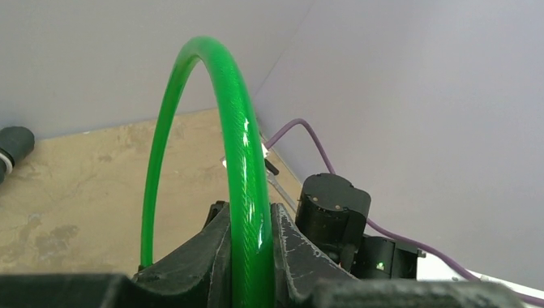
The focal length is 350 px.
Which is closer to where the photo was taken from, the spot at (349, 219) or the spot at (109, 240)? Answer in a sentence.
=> Of the spot at (349, 219) and the spot at (109, 240), the lower depth value goes to the spot at (349, 219).
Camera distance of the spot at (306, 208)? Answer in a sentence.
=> The camera is separated from the spot at (306, 208) by 333 millimetres.
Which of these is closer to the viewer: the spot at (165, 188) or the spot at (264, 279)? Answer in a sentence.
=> Of the spot at (165, 188) and the spot at (264, 279), the camera is closer to the spot at (264, 279).
